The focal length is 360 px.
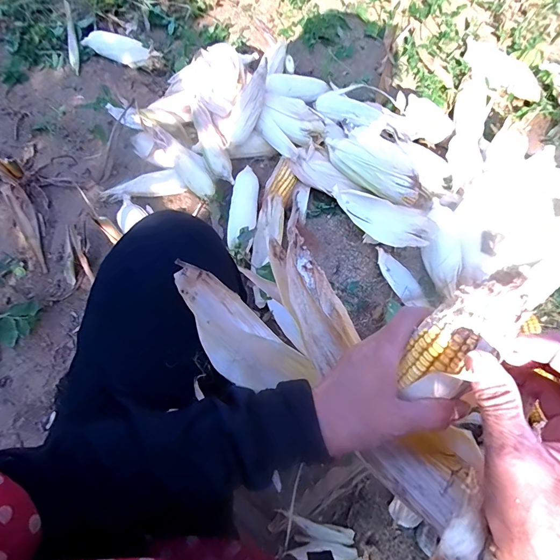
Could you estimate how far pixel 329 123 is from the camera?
76.4 centimetres

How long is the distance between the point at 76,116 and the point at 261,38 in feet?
1.804

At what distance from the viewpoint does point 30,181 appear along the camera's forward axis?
31.37 inches

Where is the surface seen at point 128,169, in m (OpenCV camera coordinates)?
(-0.355, -0.258, 0.834)

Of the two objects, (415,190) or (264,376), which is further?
(415,190)

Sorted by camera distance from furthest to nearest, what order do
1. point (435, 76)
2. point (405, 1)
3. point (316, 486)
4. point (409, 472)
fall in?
point (405, 1)
point (435, 76)
point (316, 486)
point (409, 472)

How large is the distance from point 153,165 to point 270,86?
1.047ft

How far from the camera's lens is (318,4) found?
1.061 meters

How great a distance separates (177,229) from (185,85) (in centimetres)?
68.3

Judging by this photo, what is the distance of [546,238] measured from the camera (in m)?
0.742

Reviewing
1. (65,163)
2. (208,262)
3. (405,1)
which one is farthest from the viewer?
(405,1)

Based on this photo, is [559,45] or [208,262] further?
[559,45]

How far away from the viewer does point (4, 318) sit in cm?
68.1

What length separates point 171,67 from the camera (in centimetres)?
93.6

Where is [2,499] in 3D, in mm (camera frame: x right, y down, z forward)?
(-161, 127, 207)

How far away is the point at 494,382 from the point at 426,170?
26.45 inches

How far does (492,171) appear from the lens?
76.8 centimetres

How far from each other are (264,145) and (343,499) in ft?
2.387

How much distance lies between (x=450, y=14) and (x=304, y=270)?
111.4 centimetres

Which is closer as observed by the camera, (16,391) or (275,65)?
(16,391)

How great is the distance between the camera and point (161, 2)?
1.012 meters

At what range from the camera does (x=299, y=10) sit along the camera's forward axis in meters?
1.049

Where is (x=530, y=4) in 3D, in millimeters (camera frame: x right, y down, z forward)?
(757, -834, 1078)
